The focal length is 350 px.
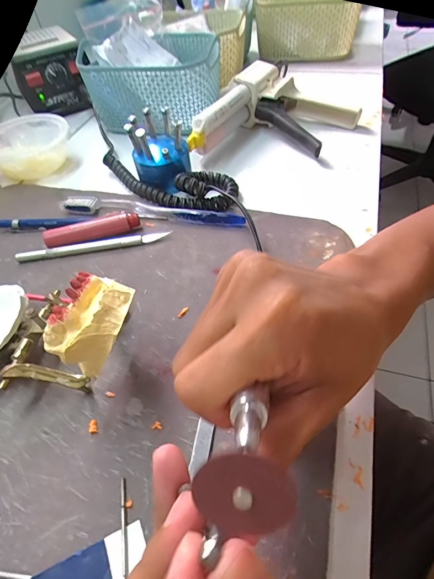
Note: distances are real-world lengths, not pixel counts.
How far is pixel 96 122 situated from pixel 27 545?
0.453m

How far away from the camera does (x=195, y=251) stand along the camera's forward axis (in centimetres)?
31.6

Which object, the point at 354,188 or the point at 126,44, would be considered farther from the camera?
the point at 126,44

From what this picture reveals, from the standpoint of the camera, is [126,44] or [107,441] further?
[126,44]

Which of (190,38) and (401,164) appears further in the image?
(401,164)

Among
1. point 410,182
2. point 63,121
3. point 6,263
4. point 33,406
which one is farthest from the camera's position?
point 410,182

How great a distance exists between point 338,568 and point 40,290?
0.281 m

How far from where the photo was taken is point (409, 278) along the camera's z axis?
0.206 meters

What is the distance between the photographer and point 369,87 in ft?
1.702

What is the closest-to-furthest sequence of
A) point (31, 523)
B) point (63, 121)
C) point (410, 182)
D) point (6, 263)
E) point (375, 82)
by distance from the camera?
point (31, 523), point (6, 263), point (63, 121), point (375, 82), point (410, 182)

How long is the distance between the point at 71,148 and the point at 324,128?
1.061ft

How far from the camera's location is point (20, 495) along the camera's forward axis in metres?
0.201

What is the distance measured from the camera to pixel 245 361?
124 millimetres

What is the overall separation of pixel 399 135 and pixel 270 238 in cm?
213.1

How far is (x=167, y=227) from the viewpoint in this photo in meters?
0.341

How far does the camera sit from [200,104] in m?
0.426

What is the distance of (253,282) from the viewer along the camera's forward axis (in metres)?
0.139

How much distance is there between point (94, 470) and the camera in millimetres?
205

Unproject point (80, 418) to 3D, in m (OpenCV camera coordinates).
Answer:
(-0.087, 0.082, 0.226)

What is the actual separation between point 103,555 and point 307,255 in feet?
0.802

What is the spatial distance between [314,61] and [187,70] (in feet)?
1.013

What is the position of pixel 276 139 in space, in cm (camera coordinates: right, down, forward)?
(7.2, -18.1, 42.7)

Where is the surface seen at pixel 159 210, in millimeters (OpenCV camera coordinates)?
(-56, -77, 349)
